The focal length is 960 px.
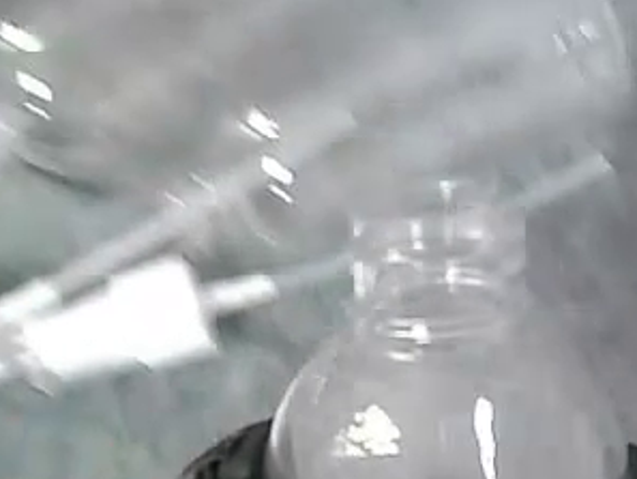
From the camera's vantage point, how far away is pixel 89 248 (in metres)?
0.262

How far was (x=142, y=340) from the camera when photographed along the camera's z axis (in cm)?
24.8

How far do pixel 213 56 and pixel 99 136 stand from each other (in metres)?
0.036

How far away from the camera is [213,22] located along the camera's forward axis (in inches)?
10.62

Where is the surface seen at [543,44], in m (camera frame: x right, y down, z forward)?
(0.061, -0.054, 0.263)

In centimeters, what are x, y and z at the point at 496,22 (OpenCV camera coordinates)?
(4.8, -5.9, 26.4)

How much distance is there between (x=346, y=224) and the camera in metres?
0.260

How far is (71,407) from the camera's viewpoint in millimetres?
255

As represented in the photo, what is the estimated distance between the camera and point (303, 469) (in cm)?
12.3

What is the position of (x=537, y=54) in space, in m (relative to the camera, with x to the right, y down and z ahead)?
(0.059, -0.051, 0.263)

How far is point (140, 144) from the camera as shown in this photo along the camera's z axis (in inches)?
10.48

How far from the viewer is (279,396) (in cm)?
25.4

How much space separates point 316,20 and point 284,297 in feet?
0.246

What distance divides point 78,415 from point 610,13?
0.578 ft

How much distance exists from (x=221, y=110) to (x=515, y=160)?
0.079m

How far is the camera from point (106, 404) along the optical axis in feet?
0.838

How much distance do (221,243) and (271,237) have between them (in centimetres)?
1.3

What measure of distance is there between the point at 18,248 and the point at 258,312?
6.2cm
